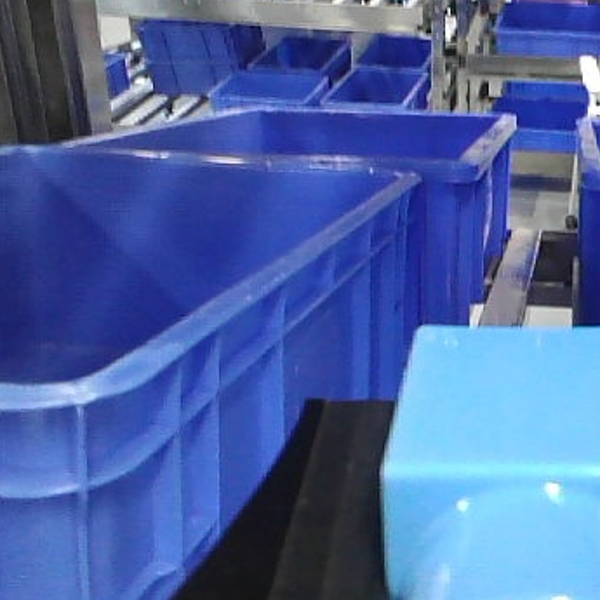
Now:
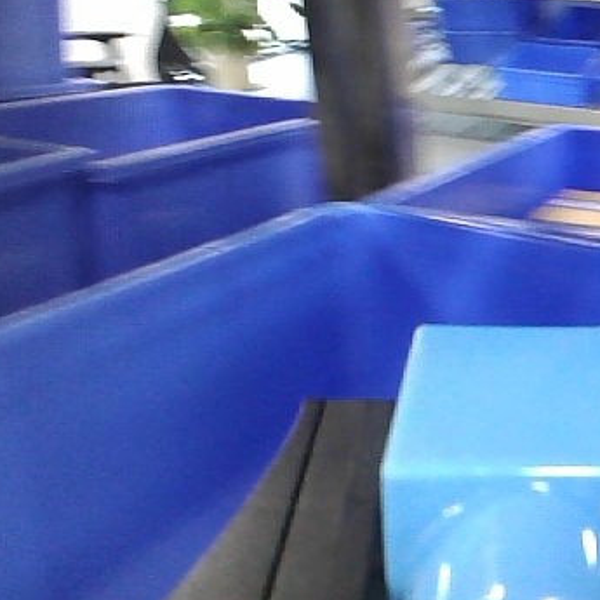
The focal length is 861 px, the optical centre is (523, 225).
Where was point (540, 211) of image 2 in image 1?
hidden
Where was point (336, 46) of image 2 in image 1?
[8, 26]
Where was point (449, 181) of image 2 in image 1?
[130, 135]
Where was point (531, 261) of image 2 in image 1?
[205, 184]
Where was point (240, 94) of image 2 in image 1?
out of view
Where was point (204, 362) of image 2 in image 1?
out of view
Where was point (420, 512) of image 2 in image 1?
moved
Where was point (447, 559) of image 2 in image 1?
moved
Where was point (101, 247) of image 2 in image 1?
out of view
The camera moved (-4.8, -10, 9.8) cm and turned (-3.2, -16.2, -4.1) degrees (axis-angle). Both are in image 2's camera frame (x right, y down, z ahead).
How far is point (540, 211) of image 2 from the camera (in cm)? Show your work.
Same point in image 1: hidden, so can't triangulate
Depth by eye ≈ 91.9 cm
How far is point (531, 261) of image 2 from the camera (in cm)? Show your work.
Same point in image 1: (205, 184)
Lens distortion: small
Without the rotation = (205, 184) rotated by (3.2, 16.2, 4.1) degrees = (466, 126)
Disparity in y = 126 - 261 = -135 px
Pixels from centre = 126 - 225 = -99 px
Depth = (focal length × move down - pixels from centre × move ahead) / disparity = (861 × (-10) - (-99) × 9.8) / (-135) = (-8610 - (-970.2)) / (-135) = -7639.8 / (-135) = 56.6 cm
